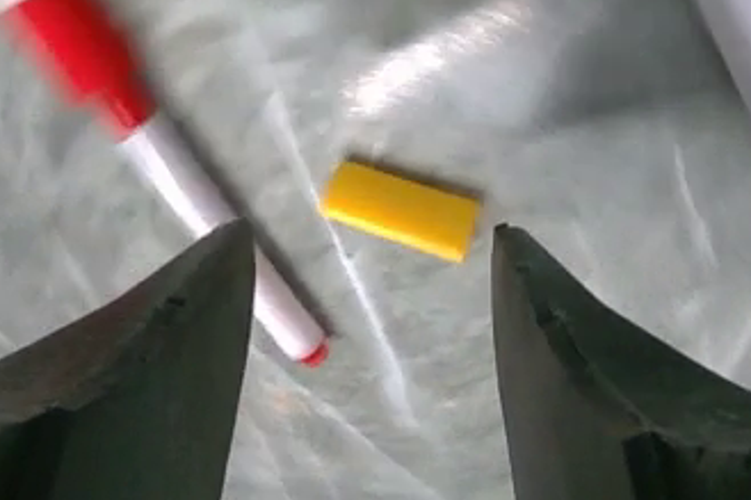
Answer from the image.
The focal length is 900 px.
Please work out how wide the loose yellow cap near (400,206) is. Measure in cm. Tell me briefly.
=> About 1.2 cm, judging by the image.
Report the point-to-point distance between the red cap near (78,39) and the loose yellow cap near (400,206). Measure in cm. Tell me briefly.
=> 7.0 cm
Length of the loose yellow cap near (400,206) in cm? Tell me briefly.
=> Roughly 3.0 cm at its longest.
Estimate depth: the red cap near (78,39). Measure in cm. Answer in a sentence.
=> It's roughly 17.2 cm from the lens.
